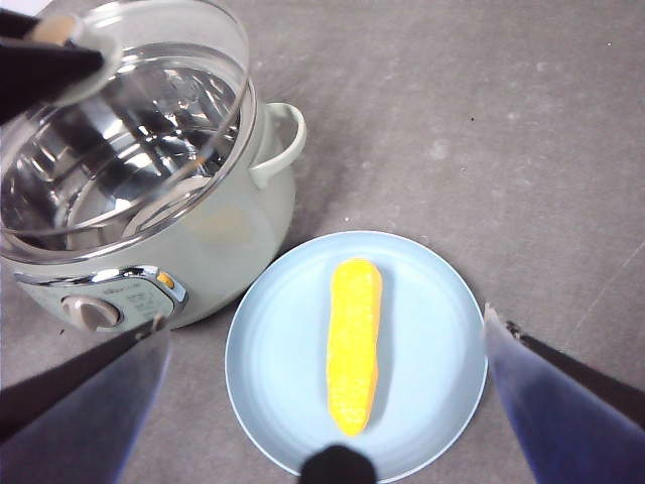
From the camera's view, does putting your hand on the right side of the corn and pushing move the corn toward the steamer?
yes
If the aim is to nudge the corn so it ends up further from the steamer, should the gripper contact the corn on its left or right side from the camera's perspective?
left
